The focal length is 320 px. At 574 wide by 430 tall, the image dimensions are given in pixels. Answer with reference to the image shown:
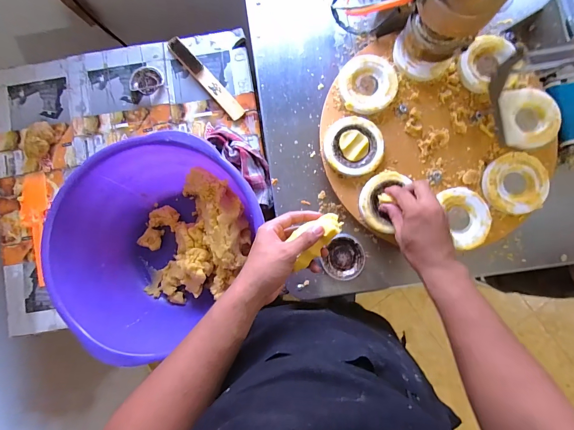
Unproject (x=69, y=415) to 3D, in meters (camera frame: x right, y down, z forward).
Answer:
(-0.559, 0.516, 0.811)

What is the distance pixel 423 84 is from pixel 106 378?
1098 millimetres

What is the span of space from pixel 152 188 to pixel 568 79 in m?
0.775

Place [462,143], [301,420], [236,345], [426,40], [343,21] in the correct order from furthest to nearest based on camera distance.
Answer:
1. [343,21]
2. [462,143]
3. [426,40]
4. [236,345]
5. [301,420]

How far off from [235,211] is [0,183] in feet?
1.678

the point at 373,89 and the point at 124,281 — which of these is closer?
the point at 373,89

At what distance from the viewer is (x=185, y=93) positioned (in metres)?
0.679

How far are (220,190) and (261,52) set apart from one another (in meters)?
0.285

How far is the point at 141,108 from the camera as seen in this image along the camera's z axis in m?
0.675

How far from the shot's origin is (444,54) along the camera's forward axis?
0.492 metres

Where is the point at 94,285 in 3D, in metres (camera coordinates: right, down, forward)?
(-0.339, 0.123, 0.556)

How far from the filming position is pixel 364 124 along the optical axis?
53.7cm

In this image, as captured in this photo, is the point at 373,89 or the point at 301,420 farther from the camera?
the point at 373,89

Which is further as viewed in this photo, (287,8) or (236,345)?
(287,8)

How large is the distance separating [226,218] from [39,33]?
83.4cm

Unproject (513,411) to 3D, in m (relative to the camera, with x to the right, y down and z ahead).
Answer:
(0.236, 0.204, 0.328)

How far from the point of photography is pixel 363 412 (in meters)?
0.267

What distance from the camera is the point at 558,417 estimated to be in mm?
305

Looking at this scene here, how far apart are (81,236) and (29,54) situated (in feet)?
2.366

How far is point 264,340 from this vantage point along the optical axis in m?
0.434

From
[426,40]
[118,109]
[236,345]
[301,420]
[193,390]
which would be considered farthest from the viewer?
[118,109]

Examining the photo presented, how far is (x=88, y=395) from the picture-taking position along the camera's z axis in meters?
0.862

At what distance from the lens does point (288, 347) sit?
0.405 metres
